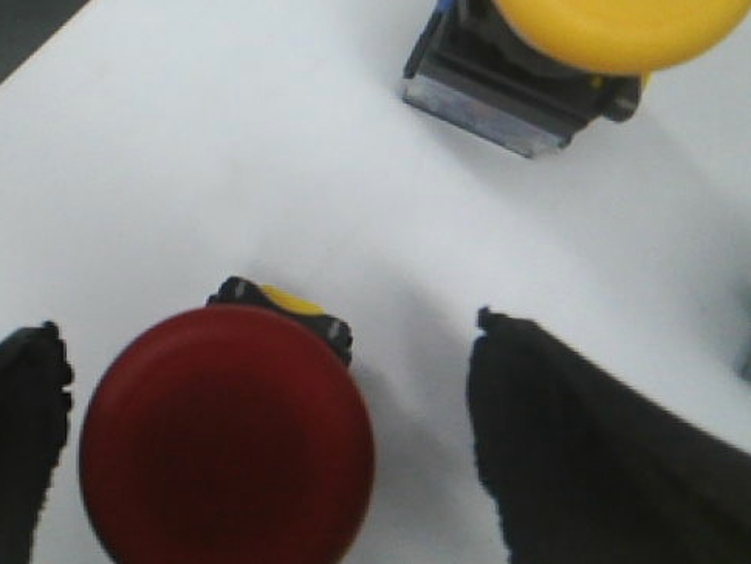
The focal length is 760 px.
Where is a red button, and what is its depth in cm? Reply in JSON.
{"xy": [228, 450], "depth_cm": 9.6}
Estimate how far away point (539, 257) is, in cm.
17.1
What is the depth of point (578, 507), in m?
0.09
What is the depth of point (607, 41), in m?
0.10
